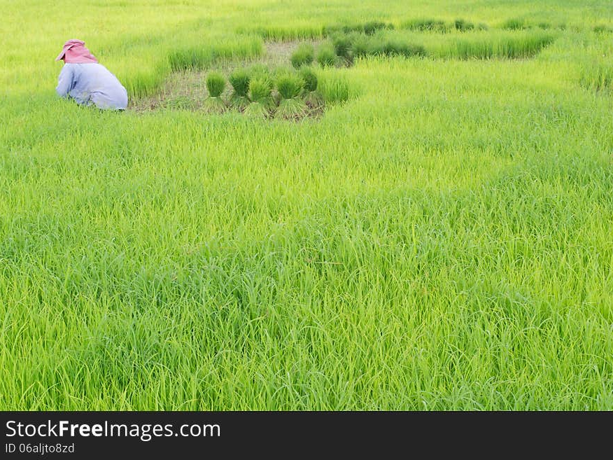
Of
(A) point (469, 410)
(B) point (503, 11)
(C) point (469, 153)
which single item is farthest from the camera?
(B) point (503, 11)

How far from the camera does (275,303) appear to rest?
2172 mm

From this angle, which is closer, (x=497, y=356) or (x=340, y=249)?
(x=497, y=356)

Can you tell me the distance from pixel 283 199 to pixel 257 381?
61.2 inches

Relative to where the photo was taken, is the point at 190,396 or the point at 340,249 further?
the point at 340,249

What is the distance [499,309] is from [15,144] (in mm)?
3799

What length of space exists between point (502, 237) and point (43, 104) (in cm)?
465

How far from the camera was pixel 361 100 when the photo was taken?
535cm

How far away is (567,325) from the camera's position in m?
1.99

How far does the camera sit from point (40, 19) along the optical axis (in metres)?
12.3

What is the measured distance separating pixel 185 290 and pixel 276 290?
40 centimetres

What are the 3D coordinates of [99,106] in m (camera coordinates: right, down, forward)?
(-2.14, -1.27, 5.41)

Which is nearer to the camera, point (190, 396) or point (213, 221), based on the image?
point (190, 396)

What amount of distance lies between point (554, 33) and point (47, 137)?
26.4 ft

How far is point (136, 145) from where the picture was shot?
417 cm

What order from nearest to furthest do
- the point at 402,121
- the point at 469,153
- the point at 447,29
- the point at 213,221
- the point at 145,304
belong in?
the point at 145,304 < the point at 213,221 < the point at 469,153 < the point at 402,121 < the point at 447,29

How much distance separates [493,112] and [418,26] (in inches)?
237

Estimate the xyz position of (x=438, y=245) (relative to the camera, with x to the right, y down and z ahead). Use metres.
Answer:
(0.65, 0.08, 2.60)

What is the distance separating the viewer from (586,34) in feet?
27.9

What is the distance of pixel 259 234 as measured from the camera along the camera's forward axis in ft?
9.03

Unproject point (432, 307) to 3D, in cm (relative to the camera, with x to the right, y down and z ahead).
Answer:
(52, 32, 216)

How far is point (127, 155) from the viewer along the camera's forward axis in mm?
3981

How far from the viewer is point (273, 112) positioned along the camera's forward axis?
5777 millimetres
